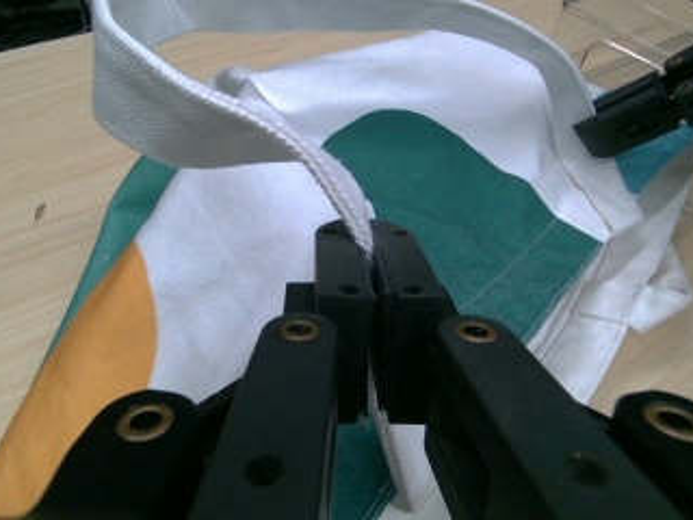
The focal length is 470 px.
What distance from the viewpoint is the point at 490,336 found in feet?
0.25

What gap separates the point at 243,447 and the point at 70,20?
213.0 centimetres

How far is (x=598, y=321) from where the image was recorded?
8.90 inches

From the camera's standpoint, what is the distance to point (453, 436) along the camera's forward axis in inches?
2.96

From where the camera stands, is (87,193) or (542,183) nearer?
(542,183)

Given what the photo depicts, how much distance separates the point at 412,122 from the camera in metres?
0.25

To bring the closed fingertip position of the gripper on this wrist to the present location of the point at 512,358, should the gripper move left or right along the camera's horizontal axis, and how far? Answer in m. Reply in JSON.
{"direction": "right", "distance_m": 0.019}

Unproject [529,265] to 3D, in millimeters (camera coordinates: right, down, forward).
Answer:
(82, 2, 215)

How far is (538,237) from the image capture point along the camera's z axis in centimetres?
22.7

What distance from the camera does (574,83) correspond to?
0.767 feet

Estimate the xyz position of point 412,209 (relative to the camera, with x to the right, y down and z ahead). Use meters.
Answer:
(0.031, -0.024, 0.222)

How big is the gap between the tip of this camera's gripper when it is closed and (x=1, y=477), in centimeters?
14.4

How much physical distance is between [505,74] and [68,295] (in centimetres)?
26.9

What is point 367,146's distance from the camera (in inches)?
9.34

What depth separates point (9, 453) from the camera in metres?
0.15

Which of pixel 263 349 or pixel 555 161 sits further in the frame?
pixel 555 161

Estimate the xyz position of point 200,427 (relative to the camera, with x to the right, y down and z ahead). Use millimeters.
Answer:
(-19, 22, 62)

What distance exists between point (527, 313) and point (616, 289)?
6.9 cm

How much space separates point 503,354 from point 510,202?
17.8cm

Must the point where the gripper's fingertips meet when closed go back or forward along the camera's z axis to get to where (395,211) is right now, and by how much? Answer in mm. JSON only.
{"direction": "forward", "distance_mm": 108}

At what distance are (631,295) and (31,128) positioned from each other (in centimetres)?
39.7

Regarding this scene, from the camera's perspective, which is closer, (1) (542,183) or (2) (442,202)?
(2) (442,202)

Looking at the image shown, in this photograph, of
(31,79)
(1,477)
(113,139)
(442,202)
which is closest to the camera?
(1,477)

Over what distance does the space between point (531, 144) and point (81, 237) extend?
26.1 centimetres

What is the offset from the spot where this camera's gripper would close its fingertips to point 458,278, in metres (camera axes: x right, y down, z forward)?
(0.042, 0.006, 0.091)

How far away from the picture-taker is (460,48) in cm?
27.1

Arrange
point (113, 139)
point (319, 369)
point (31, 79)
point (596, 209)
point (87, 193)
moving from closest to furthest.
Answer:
point (319, 369) → point (596, 209) → point (87, 193) → point (113, 139) → point (31, 79)
